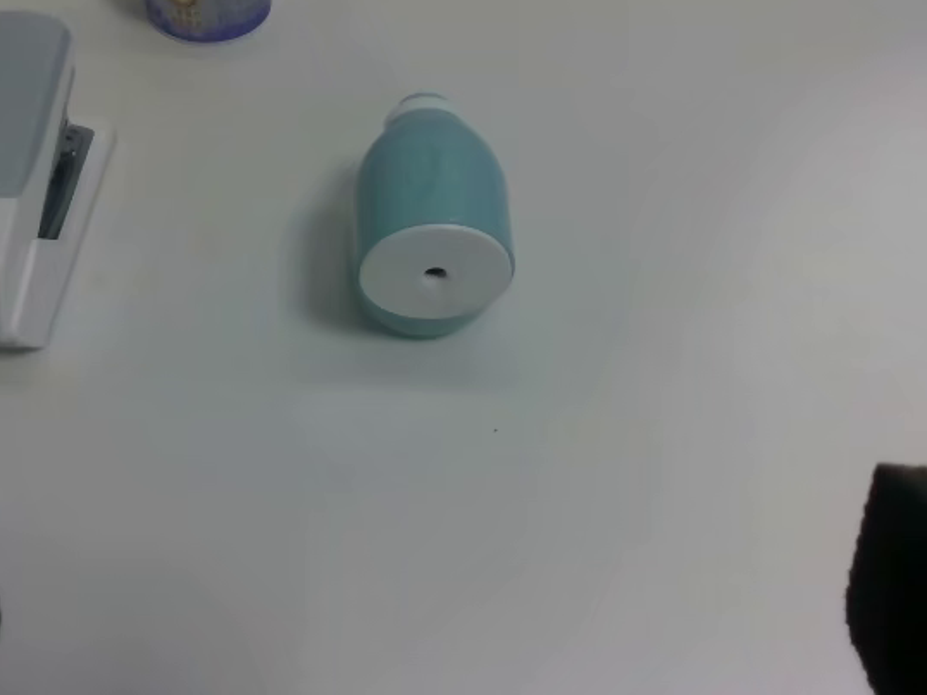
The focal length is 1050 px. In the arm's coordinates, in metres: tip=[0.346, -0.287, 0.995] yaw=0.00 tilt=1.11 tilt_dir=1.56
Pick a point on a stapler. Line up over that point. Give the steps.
Stapler: pixel (2, 180)
Spot straight below the gripper: below the picture
Offset right in the picture ≈ -0.147 m
Offset up in the picture ≈ 0.246 m
Picture right, in the arm's axes = (cos(yaw), sin(yaw)) = (cos(0.00), sin(0.00)) = (1.000, 0.000)
Picture up, in the arm's axes = (-sin(yaw), cos(yaw)) = (0.000, 1.000)
Move = offset right × picture right + offset up × picture up = -0.147 × (1.000, 0.000) + 0.246 × (0.000, 1.000) = (-0.147, 0.246) m
Target = tip + move = (0.346, -0.287) + (-0.147, 0.246) = (0.199, -0.041) m
Distance to move = √((-0.147)² + 0.246²) = 0.287 m
Already lined up (within 0.02 m)? 0.287 ≥ 0.02, so no
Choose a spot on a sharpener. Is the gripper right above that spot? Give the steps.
Sharpener: pixel (435, 219)
Spot straight below the gripper: below the picture
Offset right in the picture ≈ 0.018 m
Offset up in the picture ≈ 0.208 m
Picture right, in the arm's axes = (cos(yaw), sin(yaw)) = (cos(0.00), sin(0.00)) = (1.000, 0.000)
Picture up, in the arm's axes = (-sin(yaw), cos(yaw)) = (0.000, 1.000)
Move = offset right × picture right + offset up × picture up = 0.018 × (1.000, 0.000) + 0.208 × (0.000, 1.000) = (0.018, 0.208) m
Target = tip + move = (0.346, -0.287) + (0.018, 0.208) = (0.364, -0.079) m
Distance to move = √(0.018² + 0.208²) = 0.209 m
Lined up (within 0.02 m)? 0.209 ≥ 0.02, so no
